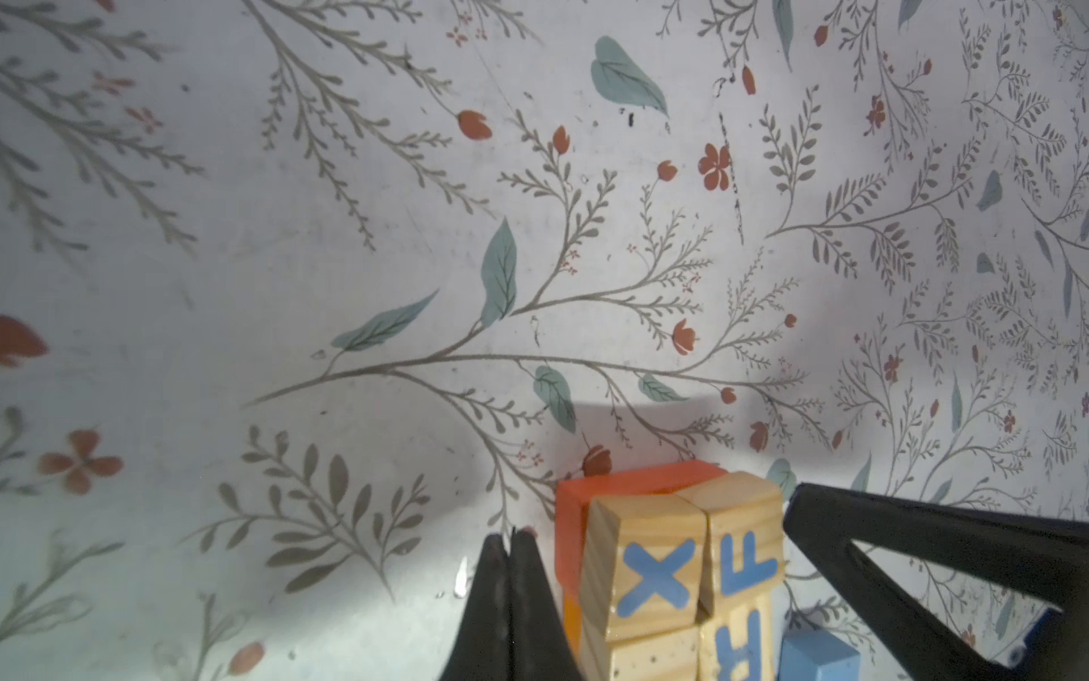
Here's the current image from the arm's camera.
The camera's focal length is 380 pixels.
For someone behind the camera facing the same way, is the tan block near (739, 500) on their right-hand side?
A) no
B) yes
B
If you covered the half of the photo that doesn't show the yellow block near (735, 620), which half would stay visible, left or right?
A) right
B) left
A
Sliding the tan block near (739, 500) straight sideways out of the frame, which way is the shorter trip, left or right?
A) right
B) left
A
